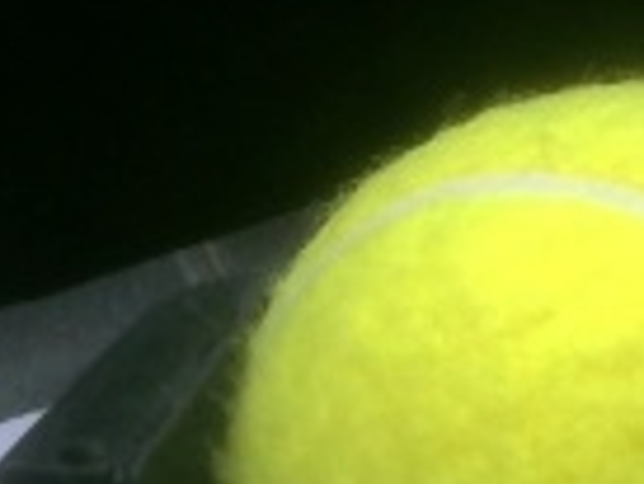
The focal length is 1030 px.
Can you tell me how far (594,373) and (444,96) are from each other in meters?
1.254

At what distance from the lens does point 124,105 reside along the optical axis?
3.825 feet

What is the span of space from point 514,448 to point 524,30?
1258 mm

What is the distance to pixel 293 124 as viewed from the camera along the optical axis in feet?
4.109

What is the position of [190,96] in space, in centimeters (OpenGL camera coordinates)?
(-13.9, 16.2, -118.7)

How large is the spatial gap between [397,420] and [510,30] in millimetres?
1246

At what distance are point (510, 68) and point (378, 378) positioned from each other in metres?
1.272

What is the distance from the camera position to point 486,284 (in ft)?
0.222

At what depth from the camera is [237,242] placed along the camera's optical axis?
58.02 inches

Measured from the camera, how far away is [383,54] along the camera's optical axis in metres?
1.230

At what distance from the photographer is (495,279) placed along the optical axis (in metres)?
0.068

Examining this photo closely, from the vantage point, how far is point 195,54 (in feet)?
3.793

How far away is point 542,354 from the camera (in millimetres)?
65

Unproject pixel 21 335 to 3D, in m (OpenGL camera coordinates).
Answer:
(-0.381, -0.123, -1.421)

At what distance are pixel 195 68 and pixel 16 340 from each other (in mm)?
478

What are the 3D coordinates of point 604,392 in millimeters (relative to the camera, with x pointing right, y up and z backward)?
(18, -10, -63)

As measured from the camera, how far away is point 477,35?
125.4 cm

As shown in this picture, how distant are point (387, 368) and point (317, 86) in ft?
3.852
